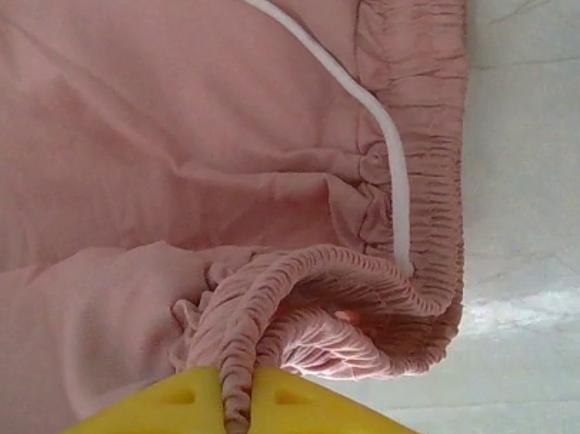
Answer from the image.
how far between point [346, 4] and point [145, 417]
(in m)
About 0.200 m apart.
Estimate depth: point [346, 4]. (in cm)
The camera is 23.2 cm from point [346, 4].
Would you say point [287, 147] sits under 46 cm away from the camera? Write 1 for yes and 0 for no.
1
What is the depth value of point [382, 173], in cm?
I'd say 24.1 cm.
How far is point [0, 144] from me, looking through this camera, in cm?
It's roughly 33.8 cm from the lens.
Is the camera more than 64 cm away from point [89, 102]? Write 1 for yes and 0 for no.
0
